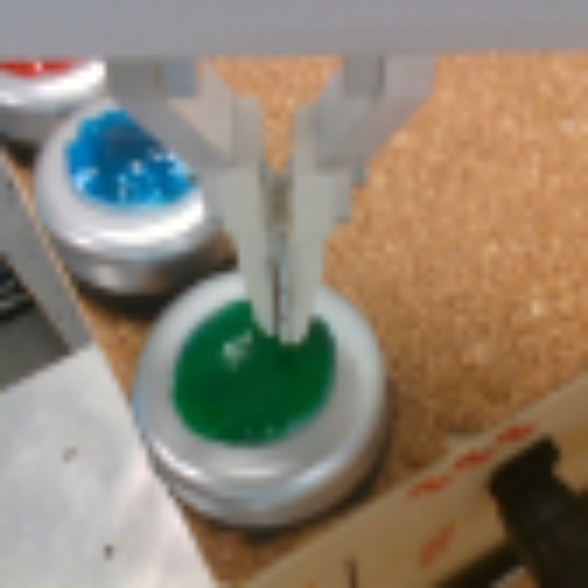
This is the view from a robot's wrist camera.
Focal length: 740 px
[request] Looking at this photo, would you say the red button near [45, 80] is nearer to the camera than the blue button near [122, 171]?
1. Yes
2. No
[reply] 2. No
[request] Estimate the distance that separates the spot at pixel [52, 430] and the red button near [45, 80].
1. 1476 mm
2. 511 mm
3. 1037 mm
4. 728 mm
[reply] 2. 511 mm
[request] In this picture, how far from the camera is the spot at pixel [227, 262]?
1. 232 mm
2. 449 mm
[reply] 1. 232 mm
[request] Is the green round button near [262, 381] nearer the camera than the spot at pixel [115, 339] is?
1. No
2. Yes
[reply] 2. Yes
[request] Is the camera closer to the spot at pixel [66, 185] than to the spot at pixel [549, 87]?
1. Yes
2. No
[reply] 1. Yes
[request] The blue button near [122, 171] to the cork-topped wooden box near [458, 213], how far?
1. 114 mm
2. 178 mm
[reply] 1. 114 mm
[request] How much distance separates the camera from the cork-topped wooden box near [458, 213]?
1. 546 mm
2. 255 mm
3. 175 mm
4. 373 mm
[reply] 2. 255 mm
